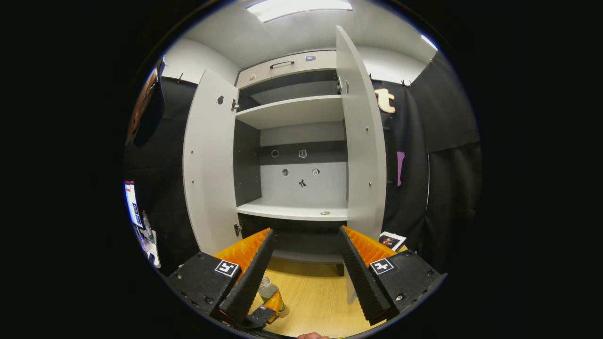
Q1. How far is pixel (315, 196) from the printed sheet seen at (391, 241)? In m, please.
A1. 0.507 metres

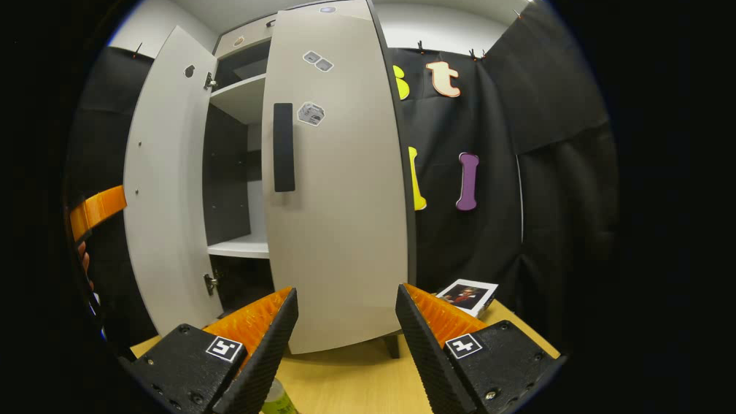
Q2. How far is pixel (184, 123) from pixel (236, 179)? In m, please.
A2. 0.324 metres

